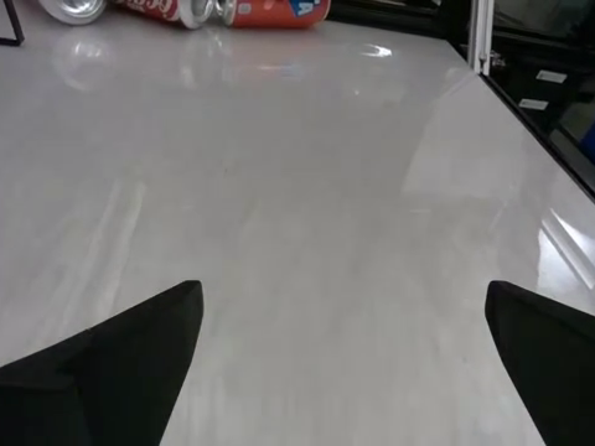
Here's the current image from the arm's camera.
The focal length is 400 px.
Range to point (233, 56)? Roughly is fine. 39 centimetres
Give the depth of point (154, 157) relative to the camera. Roughly is fine. 25 centimetres
Compare the depth of point (105, 317) and point (275, 217); which is closer to the camera? point (105, 317)
